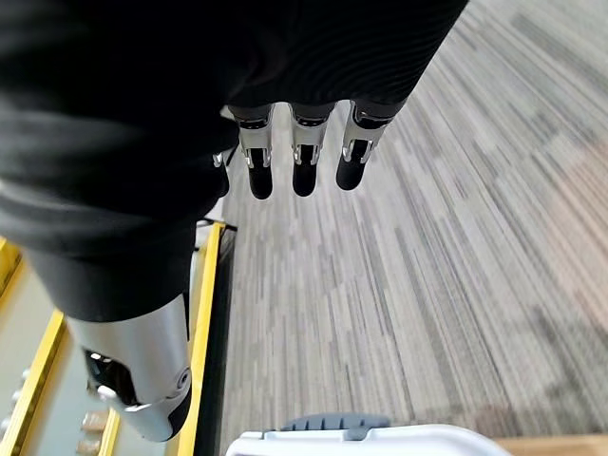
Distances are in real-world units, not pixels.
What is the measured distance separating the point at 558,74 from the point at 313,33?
0.77 m

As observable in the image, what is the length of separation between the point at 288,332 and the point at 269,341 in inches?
4.27

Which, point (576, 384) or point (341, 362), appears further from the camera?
point (341, 362)

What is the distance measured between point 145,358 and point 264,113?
11.0cm

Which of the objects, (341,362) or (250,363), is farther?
(250,363)

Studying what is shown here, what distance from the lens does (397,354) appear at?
26.21 inches

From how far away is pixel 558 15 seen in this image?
611 mm

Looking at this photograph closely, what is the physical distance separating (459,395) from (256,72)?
0.66m

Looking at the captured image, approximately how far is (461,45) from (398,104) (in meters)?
0.96

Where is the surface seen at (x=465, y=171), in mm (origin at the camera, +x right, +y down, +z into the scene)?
(400, -161, 682)

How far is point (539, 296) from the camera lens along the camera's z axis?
0.51 meters

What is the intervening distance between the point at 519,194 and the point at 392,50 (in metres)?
0.65

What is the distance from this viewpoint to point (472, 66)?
2.501 ft

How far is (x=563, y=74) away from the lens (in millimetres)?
563

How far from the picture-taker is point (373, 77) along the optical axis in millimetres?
83

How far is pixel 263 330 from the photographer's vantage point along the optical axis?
44.55 inches

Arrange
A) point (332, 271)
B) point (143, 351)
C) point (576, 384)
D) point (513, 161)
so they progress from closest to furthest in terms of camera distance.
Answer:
1. point (143, 351)
2. point (576, 384)
3. point (513, 161)
4. point (332, 271)

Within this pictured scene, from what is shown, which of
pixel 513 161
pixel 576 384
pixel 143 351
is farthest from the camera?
pixel 513 161

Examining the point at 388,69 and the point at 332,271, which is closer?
the point at 388,69

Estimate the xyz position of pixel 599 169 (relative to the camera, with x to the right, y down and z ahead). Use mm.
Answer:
(504, -118, 480)

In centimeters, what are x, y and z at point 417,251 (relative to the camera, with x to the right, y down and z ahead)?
(30.6, 2.1, 71.9)

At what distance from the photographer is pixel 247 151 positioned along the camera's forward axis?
0.16 meters

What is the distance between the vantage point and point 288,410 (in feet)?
2.92
